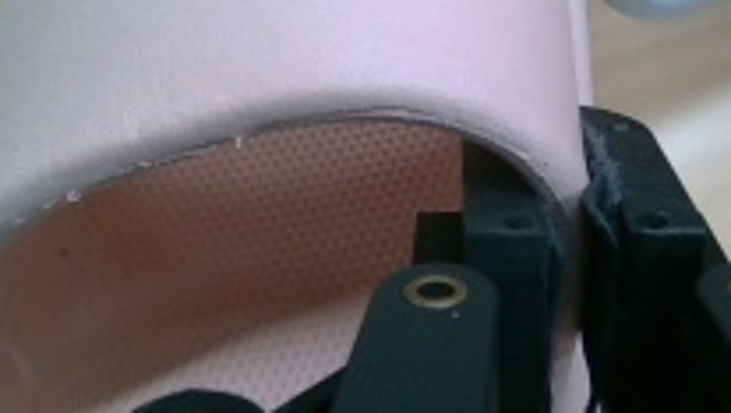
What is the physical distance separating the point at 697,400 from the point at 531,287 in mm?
20

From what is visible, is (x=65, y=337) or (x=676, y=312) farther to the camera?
(x=65, y=337)

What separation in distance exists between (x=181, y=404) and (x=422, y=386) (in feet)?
0.06

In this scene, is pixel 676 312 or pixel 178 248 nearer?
pixel 676 312

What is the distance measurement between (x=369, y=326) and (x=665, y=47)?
0.20m

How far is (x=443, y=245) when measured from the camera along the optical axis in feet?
0.29

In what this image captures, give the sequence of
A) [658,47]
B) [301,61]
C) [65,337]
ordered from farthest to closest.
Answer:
[658,47]
[65,337]
[301,61]

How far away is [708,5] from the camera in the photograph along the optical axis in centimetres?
24.4

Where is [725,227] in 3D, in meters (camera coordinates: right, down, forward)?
(0.111, 0.007, 0.223)

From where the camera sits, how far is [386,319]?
0.07m

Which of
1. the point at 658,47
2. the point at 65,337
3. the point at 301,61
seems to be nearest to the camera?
the point at 301,61

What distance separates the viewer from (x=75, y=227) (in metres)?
0.13

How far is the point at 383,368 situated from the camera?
0.212 feet

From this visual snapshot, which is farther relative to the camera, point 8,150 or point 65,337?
point 65,337

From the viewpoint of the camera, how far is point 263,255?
150 millimetres

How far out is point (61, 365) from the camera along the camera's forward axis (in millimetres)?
127

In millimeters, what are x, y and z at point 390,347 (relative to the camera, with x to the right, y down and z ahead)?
(2, 12, 67)

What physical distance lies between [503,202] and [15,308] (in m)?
0.07

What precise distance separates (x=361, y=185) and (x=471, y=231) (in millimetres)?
75

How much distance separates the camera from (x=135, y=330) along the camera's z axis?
13.9cm

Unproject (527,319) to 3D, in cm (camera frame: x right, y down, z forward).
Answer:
(1.7, 1.2, 8.1)

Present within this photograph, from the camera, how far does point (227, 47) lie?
0.263ft

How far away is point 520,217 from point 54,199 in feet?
0.16
